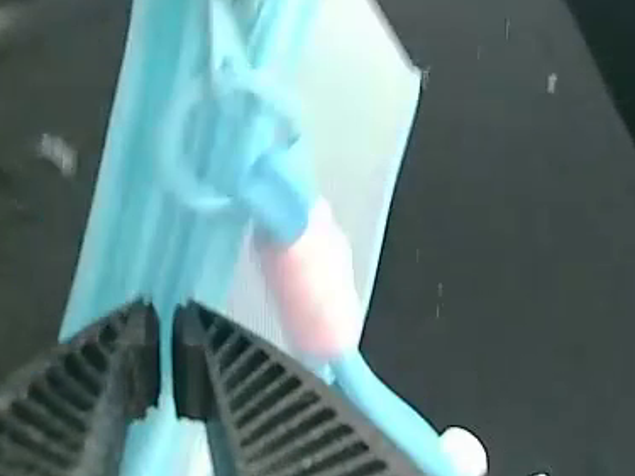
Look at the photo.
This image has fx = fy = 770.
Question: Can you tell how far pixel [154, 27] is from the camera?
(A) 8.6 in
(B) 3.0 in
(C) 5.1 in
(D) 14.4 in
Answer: (C)

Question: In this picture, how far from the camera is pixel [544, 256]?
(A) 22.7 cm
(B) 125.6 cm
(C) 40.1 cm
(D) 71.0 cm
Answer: (C)

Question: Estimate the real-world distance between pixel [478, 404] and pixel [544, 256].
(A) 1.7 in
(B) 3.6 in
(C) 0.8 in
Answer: (B)

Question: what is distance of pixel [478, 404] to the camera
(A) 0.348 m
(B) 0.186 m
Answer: (A)

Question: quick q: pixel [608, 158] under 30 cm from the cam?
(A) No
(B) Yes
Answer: (A)

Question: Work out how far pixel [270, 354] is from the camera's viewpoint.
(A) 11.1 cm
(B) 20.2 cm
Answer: (A)

